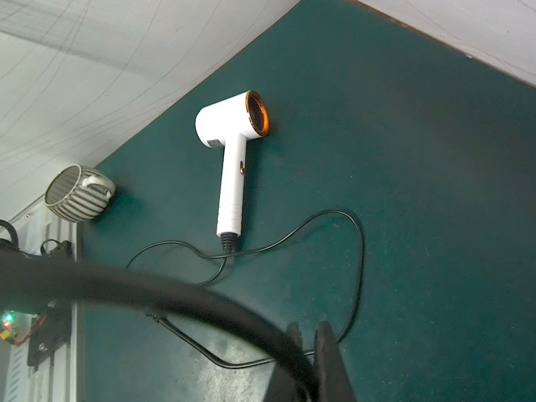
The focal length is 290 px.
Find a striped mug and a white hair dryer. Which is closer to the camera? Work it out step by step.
Striped mug: pixel (79, 191), depth ~ 54.2 cm
White hair dryer: pixel (233, 122), depth ~ 48.6 cm
Comparison: 48.6 < 54.2
Closer to the camera: white hair dryer
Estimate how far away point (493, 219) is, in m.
0.33
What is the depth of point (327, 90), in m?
0.54
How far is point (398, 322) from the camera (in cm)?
31.1
